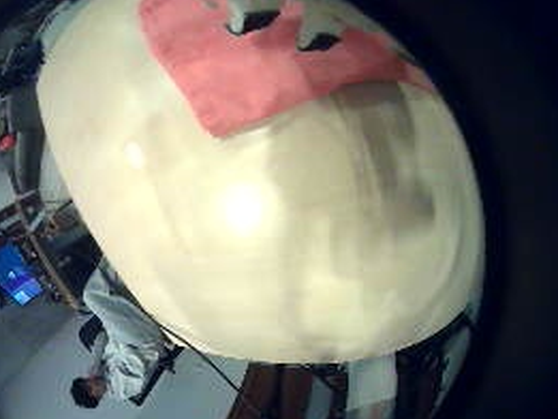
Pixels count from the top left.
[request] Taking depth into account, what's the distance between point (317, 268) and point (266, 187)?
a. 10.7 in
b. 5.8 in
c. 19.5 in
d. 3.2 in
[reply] d
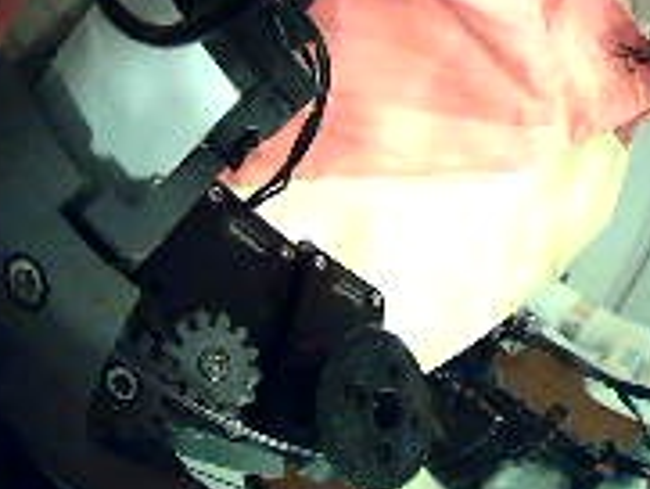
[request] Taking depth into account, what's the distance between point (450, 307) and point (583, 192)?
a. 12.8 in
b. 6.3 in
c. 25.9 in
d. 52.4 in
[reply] a
